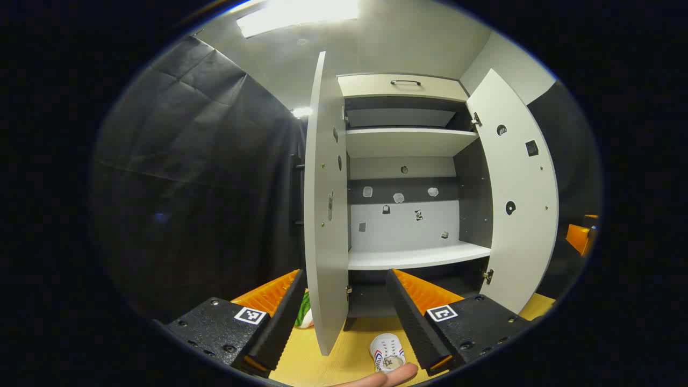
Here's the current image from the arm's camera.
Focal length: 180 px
What's the camera depth reading for the spot at pixel (437,308)? Answer in metres. Answer: 0.060 metres
